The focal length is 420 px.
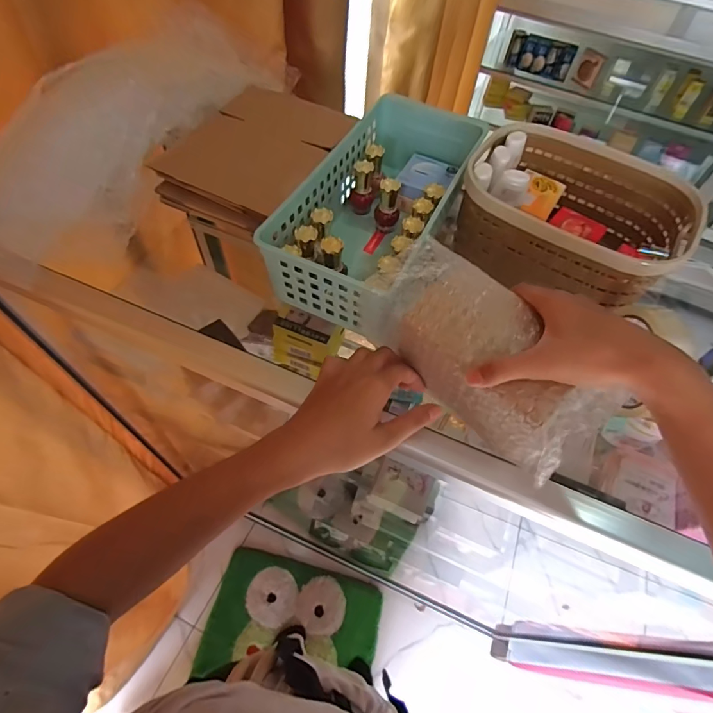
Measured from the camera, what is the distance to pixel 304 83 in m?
0.65

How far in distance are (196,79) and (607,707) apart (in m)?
1.47

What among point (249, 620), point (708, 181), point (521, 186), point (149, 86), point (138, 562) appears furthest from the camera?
point (708, 181)

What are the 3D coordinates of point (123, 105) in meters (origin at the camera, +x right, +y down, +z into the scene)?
(-0.257, -0.277, 0.460)

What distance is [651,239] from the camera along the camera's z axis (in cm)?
45.6

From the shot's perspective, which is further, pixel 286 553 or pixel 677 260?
pixel 286 553

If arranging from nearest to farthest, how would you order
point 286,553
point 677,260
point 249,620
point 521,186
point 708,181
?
1. point 677,260
2. point 521,186
3. point 249,620
4. point 286,553
5. point 708,181

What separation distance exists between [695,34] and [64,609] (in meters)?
1.84

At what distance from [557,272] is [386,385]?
0.695ft

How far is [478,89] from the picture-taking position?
1.85 m

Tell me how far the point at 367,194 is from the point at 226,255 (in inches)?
20.23

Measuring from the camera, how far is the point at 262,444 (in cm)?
31.8

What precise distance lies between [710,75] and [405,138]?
1.56 m

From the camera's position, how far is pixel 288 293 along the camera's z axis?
0.41 m

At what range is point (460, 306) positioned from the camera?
32.5cm

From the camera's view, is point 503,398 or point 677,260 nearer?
point 503,398

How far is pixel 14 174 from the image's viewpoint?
1.415 ft

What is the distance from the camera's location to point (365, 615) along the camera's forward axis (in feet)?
3.83

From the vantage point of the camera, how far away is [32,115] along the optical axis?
43.1 cm

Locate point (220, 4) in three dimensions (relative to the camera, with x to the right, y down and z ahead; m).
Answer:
(-0.175, -0.453, 0.535)

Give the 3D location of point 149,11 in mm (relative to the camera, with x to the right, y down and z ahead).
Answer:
(-287, -478, 576)

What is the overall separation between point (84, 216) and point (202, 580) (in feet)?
3.63

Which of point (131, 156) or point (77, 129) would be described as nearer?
point (77, 129)
